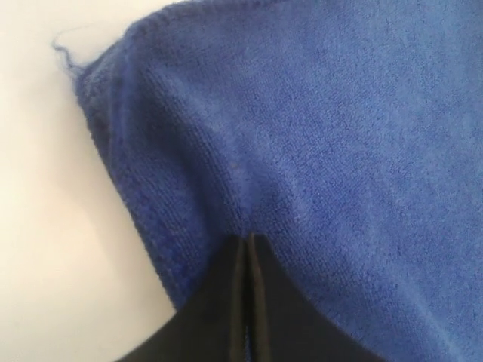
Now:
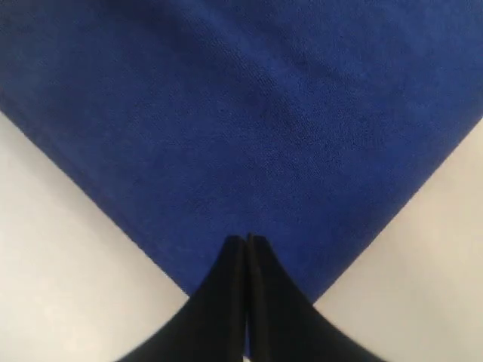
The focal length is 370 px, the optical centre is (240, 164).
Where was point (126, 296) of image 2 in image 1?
out of view
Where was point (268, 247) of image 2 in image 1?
on the gripper
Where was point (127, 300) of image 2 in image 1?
out of view
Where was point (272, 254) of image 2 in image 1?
on the gripper
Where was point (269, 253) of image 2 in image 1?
on the gripper
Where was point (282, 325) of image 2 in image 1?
on the gripper
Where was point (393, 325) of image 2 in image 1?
out of view
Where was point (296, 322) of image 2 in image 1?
on the gripper
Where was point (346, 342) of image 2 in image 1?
on the gripper
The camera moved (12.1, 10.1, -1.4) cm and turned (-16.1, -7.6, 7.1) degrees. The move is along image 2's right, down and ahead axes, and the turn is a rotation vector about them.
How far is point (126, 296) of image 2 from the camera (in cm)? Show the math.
Match in image 1: out of view, so can't triangulate
Depth by eye ≈ 17.8 cm
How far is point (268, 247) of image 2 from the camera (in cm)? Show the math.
Match in image 1: it moves with the camera, so can't triangulate
Depth by eye ≈ 10.5 cm
